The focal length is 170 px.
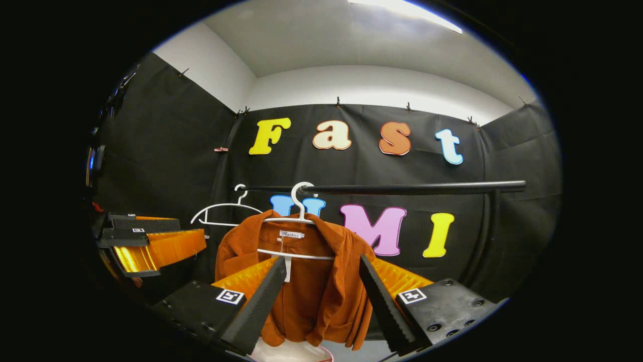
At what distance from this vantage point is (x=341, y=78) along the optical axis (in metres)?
1.424

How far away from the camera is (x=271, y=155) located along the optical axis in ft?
3.106

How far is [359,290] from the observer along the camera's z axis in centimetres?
28.9

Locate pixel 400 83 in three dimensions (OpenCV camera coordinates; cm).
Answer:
(84.0, -119.6, 127.6)

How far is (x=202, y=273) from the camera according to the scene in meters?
0.674

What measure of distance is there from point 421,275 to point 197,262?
134.7 centimetres

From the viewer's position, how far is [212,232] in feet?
2.727

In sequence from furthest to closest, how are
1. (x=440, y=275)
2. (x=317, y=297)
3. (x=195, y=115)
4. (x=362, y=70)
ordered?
(x=362, y=70) → (x=195, y=115) → (x=440, y=275) → (x=317, y=297)

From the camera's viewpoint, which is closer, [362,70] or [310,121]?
[310,121]

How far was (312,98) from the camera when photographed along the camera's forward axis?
1401 mm

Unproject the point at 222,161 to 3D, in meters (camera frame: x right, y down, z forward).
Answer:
(-0.697, -0.163, 0.976)

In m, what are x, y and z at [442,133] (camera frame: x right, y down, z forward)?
(0.773, -0.350, 0.780)

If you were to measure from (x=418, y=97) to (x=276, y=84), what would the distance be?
158.4cm

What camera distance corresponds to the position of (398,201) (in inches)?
29.70

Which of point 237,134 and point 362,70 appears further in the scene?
point 362,70

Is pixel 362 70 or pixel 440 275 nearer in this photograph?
pixel 440 275

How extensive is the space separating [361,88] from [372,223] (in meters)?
1.413

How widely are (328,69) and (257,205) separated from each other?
1.882 m

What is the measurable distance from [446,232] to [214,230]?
55.02 inches

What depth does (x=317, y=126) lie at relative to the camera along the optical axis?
953mm

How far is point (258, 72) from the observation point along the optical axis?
1.608 metres

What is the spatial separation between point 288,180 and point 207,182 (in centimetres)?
57.7

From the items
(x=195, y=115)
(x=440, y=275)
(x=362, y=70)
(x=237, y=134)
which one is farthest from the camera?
(x=362, y=70)
